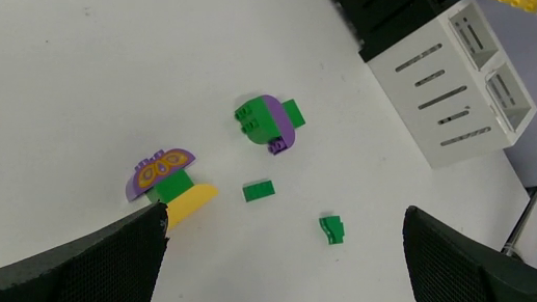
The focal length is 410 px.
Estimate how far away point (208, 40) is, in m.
0.45
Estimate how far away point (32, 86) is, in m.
0.34
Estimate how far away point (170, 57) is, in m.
0.42
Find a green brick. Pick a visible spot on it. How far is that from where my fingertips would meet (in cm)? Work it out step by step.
Where the fingertips would meet: at (283, 211), depth: about 14.9 cm
Green brick: at (168, 189), depth: about 35.5 cm
Ahead = object depth - fingertip depth = 35.5 - 14.9 = 20.6 cm
Right of the fingertips: about -10.9 cm
Down from the fingertips: about 0.5 cm
Distance = sqrt(ahead^2 + right^2 + down^2) = sqrt(20.6^2 + (-10.9)^2 + 0.5^2) = 23.3 cm
